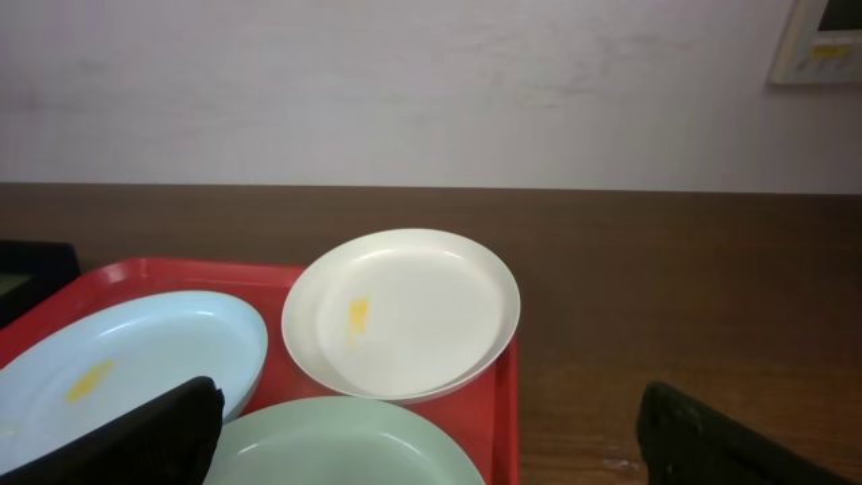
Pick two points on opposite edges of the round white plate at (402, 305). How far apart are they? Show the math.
Real span ≈ 18.3 cm
Edges: (287, 299), (515, 329)
Span in the image = √((515 − 287)² + (329 − 299)²) = 230 px
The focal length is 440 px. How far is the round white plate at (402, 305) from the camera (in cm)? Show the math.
Distance from the camera = focal length × real span / span in the image = 440 × 18.3 / 230 = 35.0 cm
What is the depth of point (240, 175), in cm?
65.9
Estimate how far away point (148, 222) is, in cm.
55.7
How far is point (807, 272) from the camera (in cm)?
42.5
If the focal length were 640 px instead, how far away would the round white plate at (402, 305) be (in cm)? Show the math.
Distance from the camera = focal length × real span / span in the image = 640 × 18.3 / 230 = 50.9 cm
